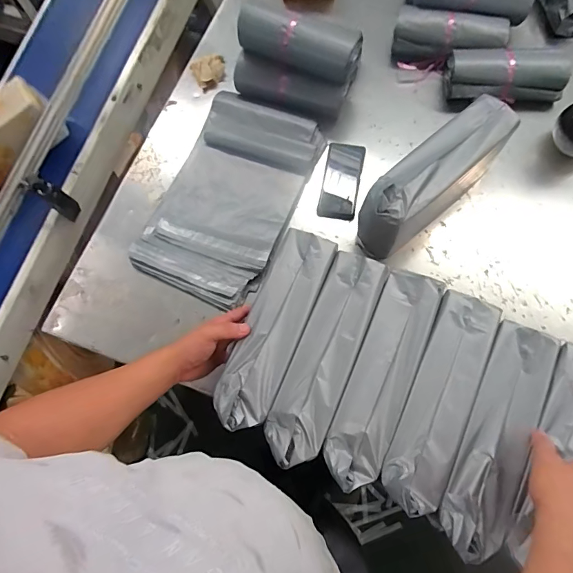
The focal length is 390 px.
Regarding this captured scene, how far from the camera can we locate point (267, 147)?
2.807 feet

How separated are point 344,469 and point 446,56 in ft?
2.926

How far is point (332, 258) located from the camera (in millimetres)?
626

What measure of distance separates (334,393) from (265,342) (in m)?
0.126

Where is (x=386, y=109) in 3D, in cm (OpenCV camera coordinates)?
(22.4, -39.1, 88.6)

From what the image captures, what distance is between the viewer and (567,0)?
0.871m

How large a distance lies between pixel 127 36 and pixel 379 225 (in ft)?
3.128

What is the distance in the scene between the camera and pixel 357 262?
0.615 meters

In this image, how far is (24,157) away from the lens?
1.022 metres

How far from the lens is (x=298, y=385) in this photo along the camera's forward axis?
22.12 inches

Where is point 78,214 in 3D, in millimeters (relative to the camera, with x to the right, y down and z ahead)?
(-537, -184, 1076)

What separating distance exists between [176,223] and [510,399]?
0.669 metres

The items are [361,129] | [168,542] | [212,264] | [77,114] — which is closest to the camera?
[168,542]

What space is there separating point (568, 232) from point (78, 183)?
1.159 metres

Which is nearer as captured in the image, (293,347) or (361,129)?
(293,347)

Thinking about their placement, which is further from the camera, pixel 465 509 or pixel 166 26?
pixel 166 26

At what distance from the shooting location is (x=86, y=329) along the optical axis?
791 millimetres

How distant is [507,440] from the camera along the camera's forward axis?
511 millimetres

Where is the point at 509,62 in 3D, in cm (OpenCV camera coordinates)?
(46.2, -46.1, 81.4)

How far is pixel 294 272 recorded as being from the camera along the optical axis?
2.050ft

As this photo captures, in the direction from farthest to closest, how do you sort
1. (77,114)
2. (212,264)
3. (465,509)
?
1. (77,114)
2. (212,264)
3. (465,509)

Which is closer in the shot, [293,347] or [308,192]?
[293,347]

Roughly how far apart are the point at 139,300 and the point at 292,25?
609mm
